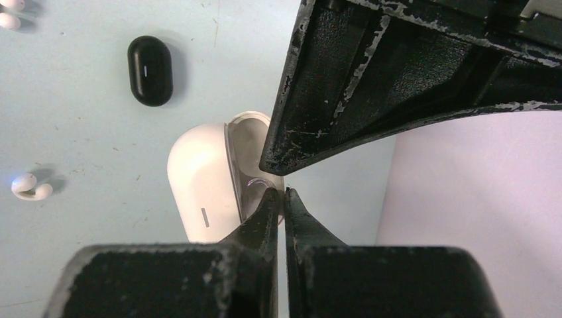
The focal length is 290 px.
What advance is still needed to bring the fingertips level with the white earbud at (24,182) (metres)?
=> 0.06
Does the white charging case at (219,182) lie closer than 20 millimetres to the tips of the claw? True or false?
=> false
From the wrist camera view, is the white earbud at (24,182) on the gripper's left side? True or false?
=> true
